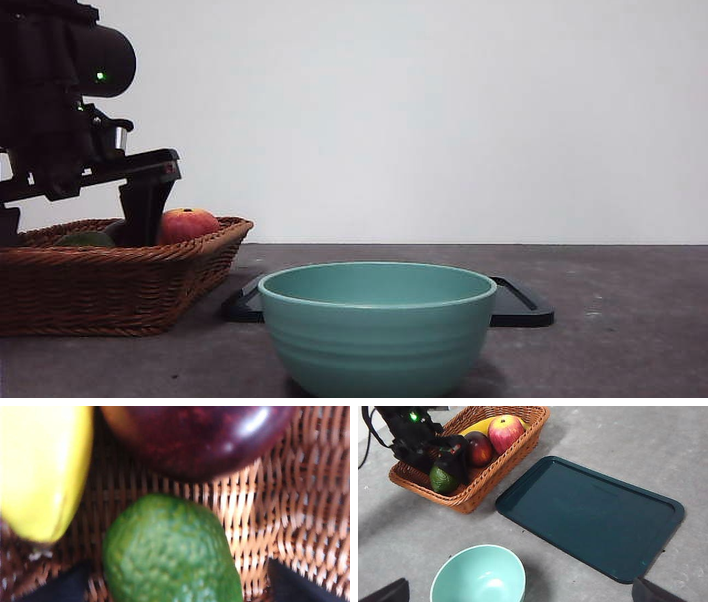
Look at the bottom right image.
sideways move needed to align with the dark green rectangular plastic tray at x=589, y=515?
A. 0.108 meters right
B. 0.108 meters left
A. 0.108 meters right
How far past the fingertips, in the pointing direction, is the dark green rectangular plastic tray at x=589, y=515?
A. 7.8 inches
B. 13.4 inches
B. 13.4 inches
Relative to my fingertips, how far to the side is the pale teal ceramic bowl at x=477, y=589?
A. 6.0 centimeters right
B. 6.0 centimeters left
B. 6.0 centimeters left
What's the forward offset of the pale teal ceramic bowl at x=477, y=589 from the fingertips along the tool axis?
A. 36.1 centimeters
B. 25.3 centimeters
B. 25.3 centimeters
